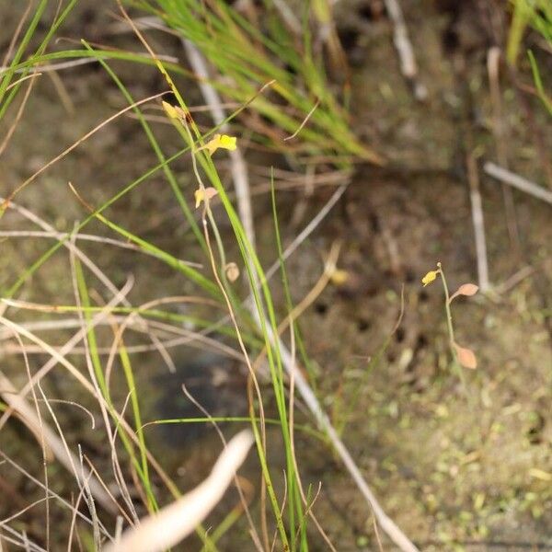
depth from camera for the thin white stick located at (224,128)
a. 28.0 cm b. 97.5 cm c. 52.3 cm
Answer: a
